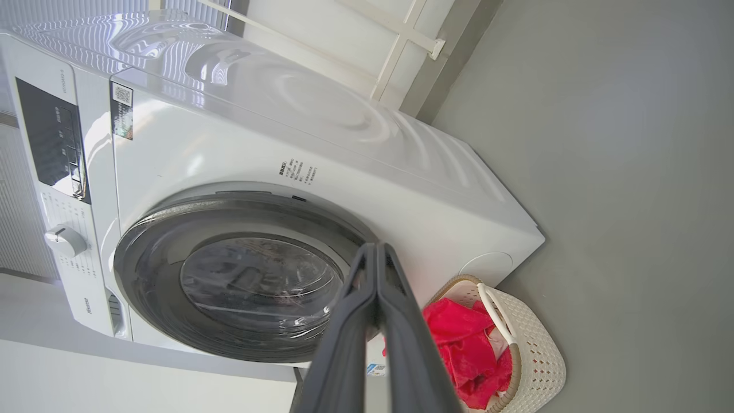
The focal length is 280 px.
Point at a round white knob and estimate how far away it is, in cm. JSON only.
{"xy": [64, 240], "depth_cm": 41.2}
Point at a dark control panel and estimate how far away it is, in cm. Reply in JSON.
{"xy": [55, 143], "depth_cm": 34.4}
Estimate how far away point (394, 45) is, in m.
1.14
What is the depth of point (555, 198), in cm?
54.7
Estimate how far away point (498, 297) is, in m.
0.47
